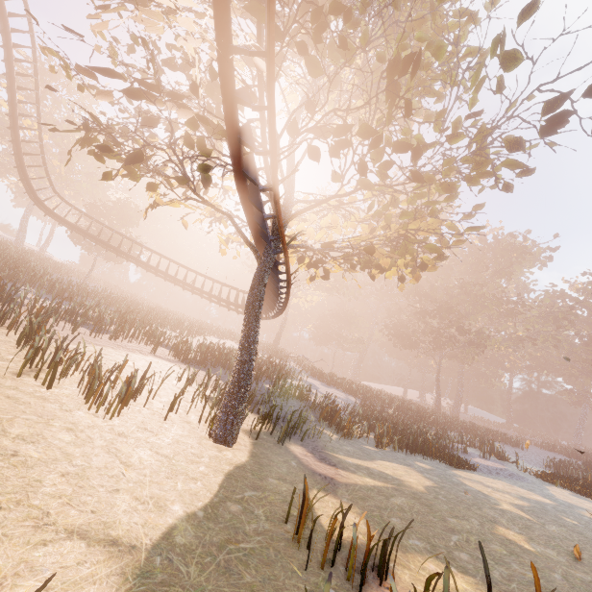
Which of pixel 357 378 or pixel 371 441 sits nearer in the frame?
pixel 371 441

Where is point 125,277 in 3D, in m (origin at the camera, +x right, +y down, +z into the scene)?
(-35.41, -3.85, 64.19)

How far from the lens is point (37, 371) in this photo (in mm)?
8544

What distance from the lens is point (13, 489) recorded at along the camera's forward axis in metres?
4.64

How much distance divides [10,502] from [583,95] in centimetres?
1414

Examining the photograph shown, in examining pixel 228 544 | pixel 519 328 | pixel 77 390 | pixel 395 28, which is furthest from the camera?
pixel 519 328

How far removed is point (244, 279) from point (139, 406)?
2809 inches

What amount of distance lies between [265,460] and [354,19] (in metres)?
13.2

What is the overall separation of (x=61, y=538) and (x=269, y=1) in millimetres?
9141

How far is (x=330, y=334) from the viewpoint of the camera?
51.8m

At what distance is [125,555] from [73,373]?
740cm

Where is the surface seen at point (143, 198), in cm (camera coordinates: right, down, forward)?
(-2842, -1818, 5782)

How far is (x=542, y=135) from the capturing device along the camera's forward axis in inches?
336

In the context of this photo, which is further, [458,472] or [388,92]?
[458,472]

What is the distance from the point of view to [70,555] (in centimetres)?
389

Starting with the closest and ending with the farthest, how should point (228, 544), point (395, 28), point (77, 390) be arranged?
point (228, 544), point (77, 390), point (395, 28)

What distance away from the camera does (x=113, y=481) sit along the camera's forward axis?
18.5 feet

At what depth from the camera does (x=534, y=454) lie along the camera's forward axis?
116 feet

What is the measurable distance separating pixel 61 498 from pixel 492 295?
50.1 meters

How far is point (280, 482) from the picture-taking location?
7.88m

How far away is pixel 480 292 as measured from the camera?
4632 cm

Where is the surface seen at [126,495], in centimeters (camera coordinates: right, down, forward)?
(-297, 350, 538)

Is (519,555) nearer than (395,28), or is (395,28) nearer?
(519,555)
